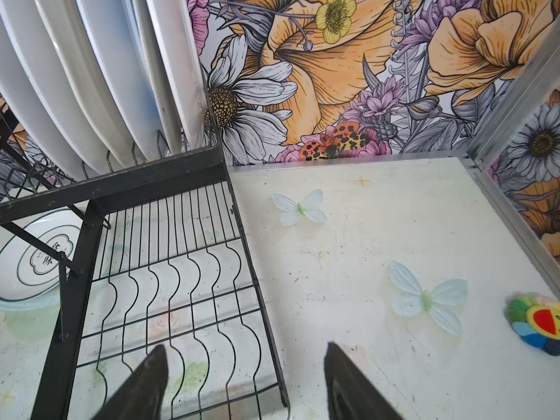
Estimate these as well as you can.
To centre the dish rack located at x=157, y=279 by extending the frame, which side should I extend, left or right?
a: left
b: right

a

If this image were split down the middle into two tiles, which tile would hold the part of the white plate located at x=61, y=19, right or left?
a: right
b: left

b

